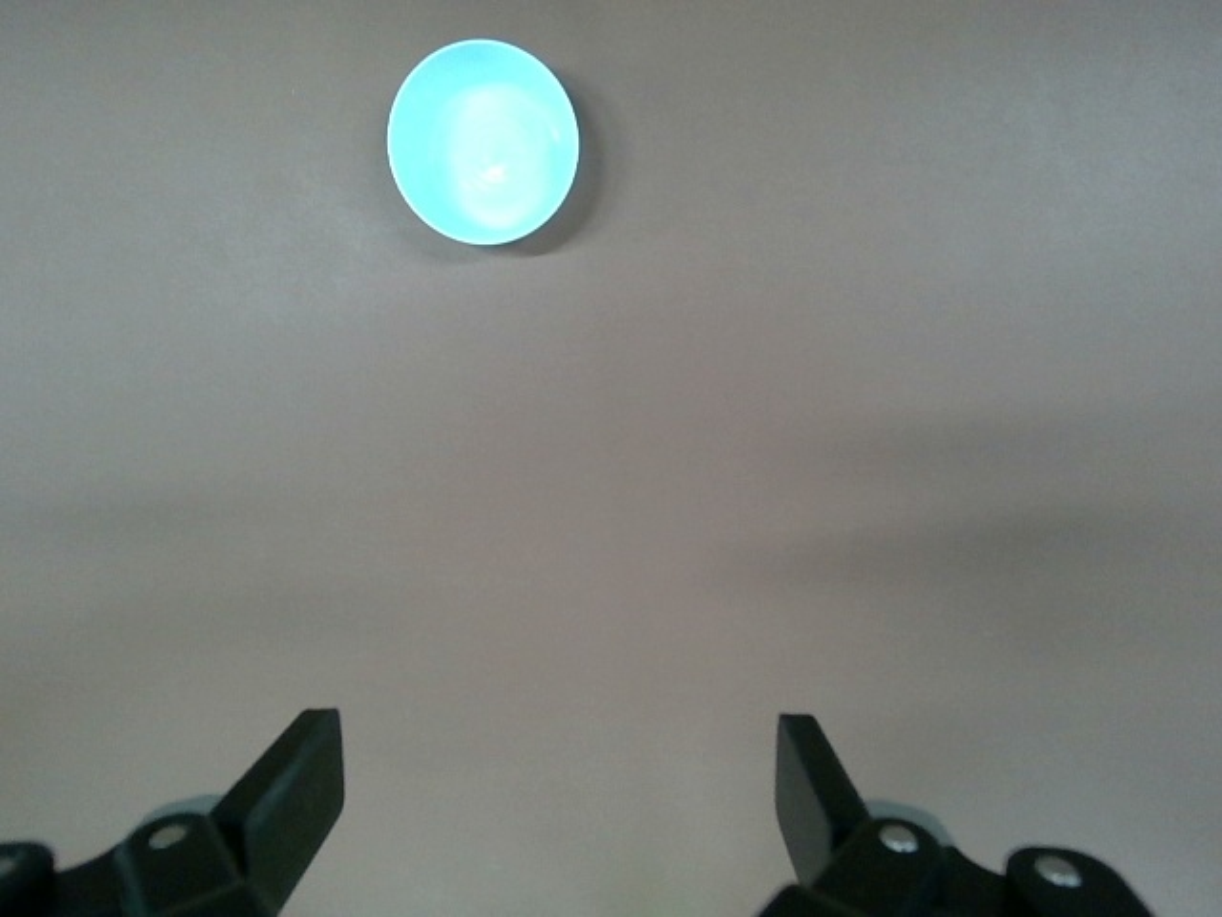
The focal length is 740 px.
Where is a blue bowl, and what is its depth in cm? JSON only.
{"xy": [482, 132], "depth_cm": 48.5}
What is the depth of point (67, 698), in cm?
60.0
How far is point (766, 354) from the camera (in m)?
0.515
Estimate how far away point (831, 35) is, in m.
0.470
